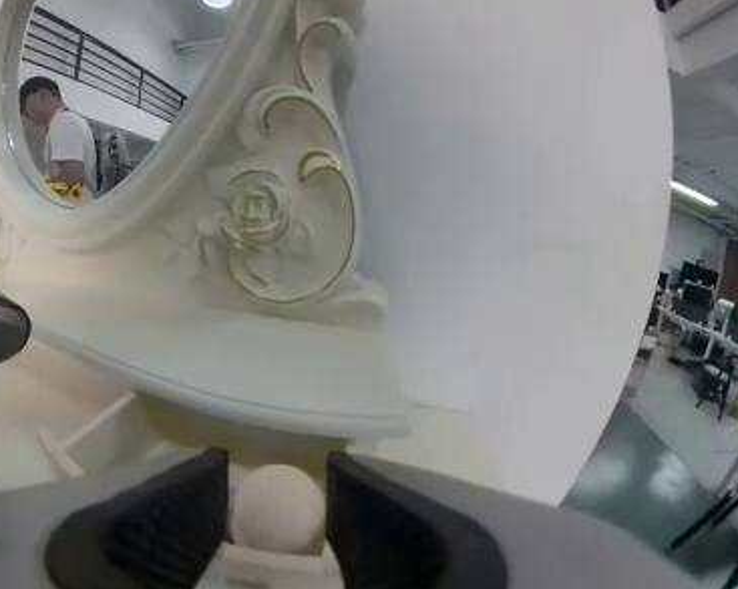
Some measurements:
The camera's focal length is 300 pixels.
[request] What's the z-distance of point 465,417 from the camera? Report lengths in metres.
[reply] 0.324 meters
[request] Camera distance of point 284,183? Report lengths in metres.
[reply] 0.237 meters
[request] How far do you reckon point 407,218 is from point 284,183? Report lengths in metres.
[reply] 0.108 meters
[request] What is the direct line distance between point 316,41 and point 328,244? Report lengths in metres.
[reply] 0.172 meters
